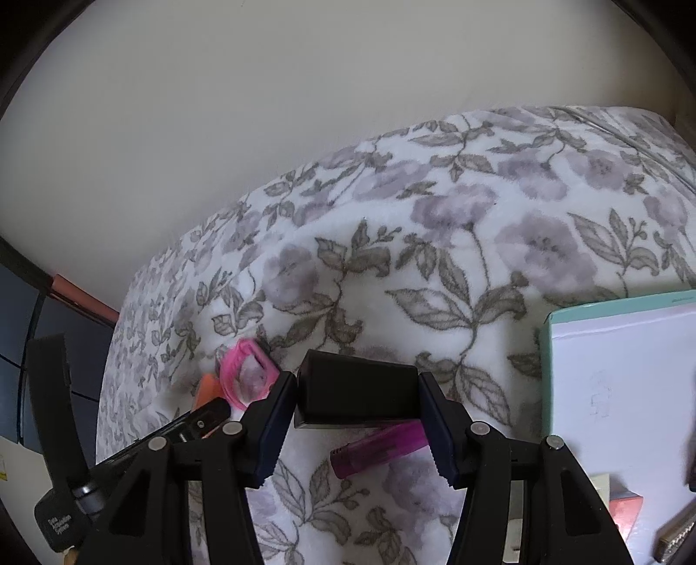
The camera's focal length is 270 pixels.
So how far away from us is the plain wall at 218,130 in this picture? 11.2 inches.
So how far away from us is the pink wristband at 246,378 in this picture? 8.6 inches.
So how far away from us is the black rectangular block at 357,396 in this picture? 4.0 inches.
So how far away from us is the toy at 208,389 in this picture? 7.3 inches.
So how far away from us is the purple lighter at 377,448 in this picture? 5.4 inches.
So how far away from us is the spot at pixel 432,321 in this picture? 6.4 inches.
Please tell me the depth of the spot at pixel 243,208 as seen from the camera. 14.0 inches.
